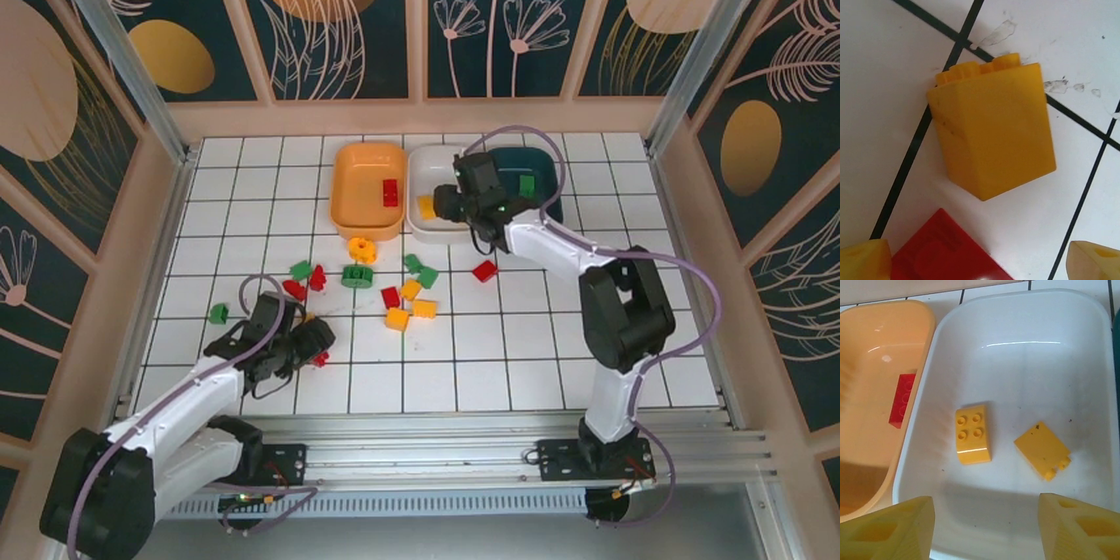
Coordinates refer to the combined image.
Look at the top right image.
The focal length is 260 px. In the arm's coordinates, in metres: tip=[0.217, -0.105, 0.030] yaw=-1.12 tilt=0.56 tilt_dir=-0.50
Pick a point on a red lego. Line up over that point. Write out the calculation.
Red lego: at (954, 272)
Going straight down, the gripper lands at: (975, 250)
Error right in the image ~ -0.009 m
Error up in the image ~ -0.007 m
Image right, in the arm's axes = (cos(yaw), sin(yaw)) = (cos(-1.12), sin(-1.12)) = (0.436, -0.900)
Image up, in the arm's axes = (-sin(yaw), cos(yaw)) = (0.900, 0.436)
Move = error right * image right + error up * image up = -0.009 * (0.436, -0.900) + (-0.007) * (0.900, 0.436) = (-0.010, 0.005) m
Goal = tip + move = (0.217, -0.105) + (-0.010, 0.005) = (0.207, -0.100) m
Distance to move = sqrt((-0.010)**2 + 0.005**2) = 0.011 m
Already lined up (within 0.02 m)? 0.011 < 0.02, so yes
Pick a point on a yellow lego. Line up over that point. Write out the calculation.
Yellow lego: at (993, 127)
Going straight down, the gripper lands at: (975, 250)
Error right in the image ~ 0.002 m
Error up in the image ~ 0.045 m
Image right, in the arm's axes = (cos(yaw), sin(yaw)) = (cos(-1.12), sin(-1.12)) = (0.436, -0.900)
Image up, in the arm's axes = (-sin(yaw), cos(yaw)) = (0.900, 0.436)
Move = error right * image right + error up * image up = 0.002 * (0.436, -0.900) + 0.045 * (0.900, 0.436) = (0.041, 0.018) m
Goal = tip + move = (0.217, -0.105) + (0.041, 0.018) = (0.258, -0.087) m
Distance to move = sqrt(0.041**2 + 0.018**2) = 0.045 m
Already lined up (within 0.02 m)? 0.045 >= 0.02, so no
